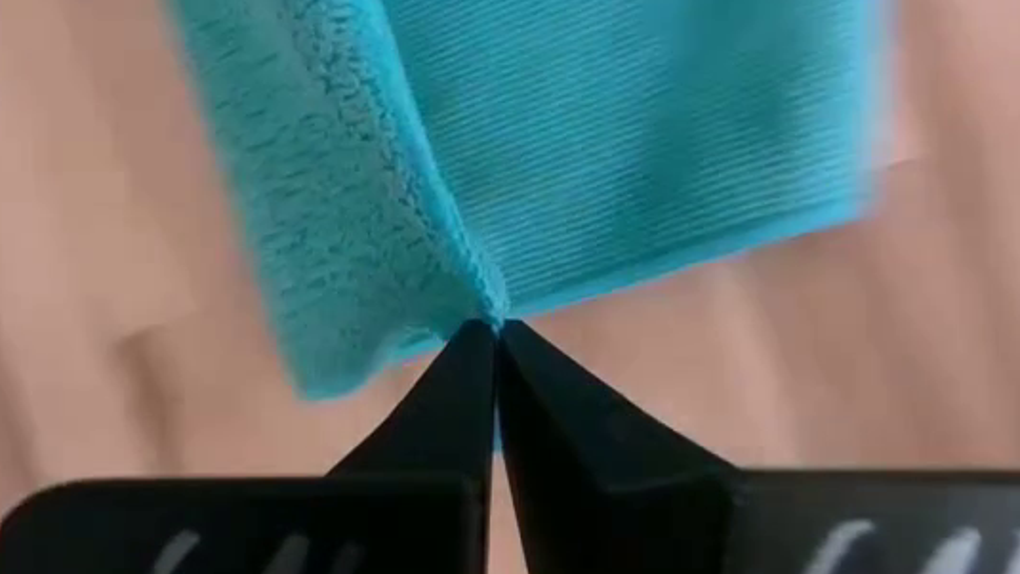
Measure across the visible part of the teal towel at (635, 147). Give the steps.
Real size ≈ 15.2 cm
Edges: (218, 147), (866, 147)
Apparent size = 866 - 218 = 648 px
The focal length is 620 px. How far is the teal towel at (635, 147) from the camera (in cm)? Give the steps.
Distance = focal length * real size / apparent size = 620 * 15.2 / 648 = 14.5 cm
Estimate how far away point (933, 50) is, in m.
0.138
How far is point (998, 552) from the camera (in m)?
0.036
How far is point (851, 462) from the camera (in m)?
0.148
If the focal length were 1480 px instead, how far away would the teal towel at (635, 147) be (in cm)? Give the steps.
Distance = focal length * real size / apparent size = 1480 * 15.2 / 648 = 34.7 cm
